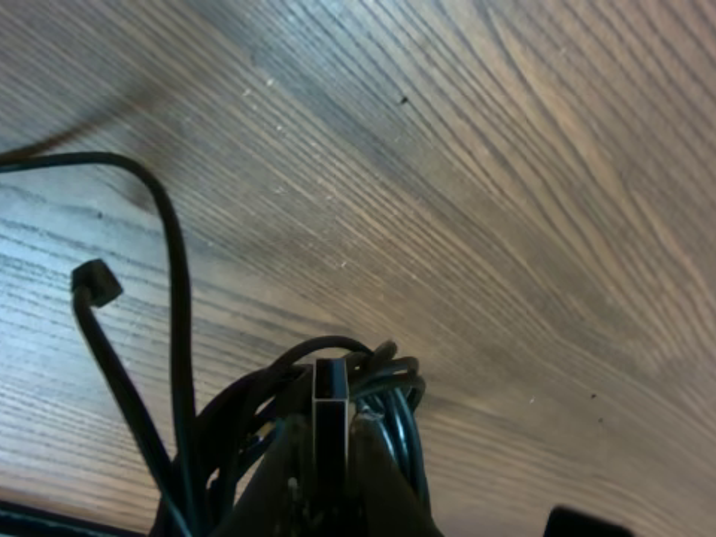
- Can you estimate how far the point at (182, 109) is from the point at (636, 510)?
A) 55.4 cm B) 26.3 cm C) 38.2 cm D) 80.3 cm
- A
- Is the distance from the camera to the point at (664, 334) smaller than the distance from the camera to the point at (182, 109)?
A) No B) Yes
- A
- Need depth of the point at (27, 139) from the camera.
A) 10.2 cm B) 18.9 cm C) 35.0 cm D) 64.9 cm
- B
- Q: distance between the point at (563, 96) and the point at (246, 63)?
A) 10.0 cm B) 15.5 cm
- B
